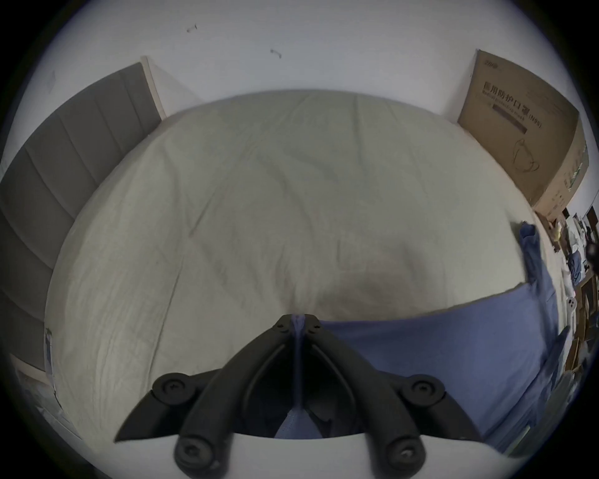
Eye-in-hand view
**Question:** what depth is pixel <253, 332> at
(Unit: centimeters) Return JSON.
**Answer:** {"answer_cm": 12.5}

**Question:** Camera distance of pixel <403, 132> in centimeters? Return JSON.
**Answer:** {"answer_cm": 32.9}

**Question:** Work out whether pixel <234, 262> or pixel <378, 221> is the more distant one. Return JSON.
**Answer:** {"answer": "pixel <378, 221>"}

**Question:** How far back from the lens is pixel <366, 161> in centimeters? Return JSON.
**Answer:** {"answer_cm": 24.1}

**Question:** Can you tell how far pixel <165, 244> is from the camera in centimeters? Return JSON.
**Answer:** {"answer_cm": 16.7}

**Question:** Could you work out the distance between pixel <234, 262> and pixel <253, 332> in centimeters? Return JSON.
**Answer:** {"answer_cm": 6.6}

